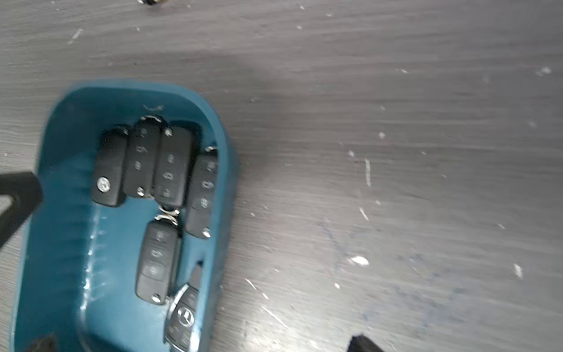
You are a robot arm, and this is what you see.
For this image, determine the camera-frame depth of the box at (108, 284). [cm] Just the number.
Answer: 25.4
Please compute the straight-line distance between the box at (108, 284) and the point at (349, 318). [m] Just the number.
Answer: 0.210
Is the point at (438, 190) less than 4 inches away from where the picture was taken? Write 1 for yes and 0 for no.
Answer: 0
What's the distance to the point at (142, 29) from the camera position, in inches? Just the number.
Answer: 10.6
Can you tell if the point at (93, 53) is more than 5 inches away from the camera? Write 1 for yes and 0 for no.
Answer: 1
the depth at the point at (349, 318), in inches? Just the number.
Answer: 8.8
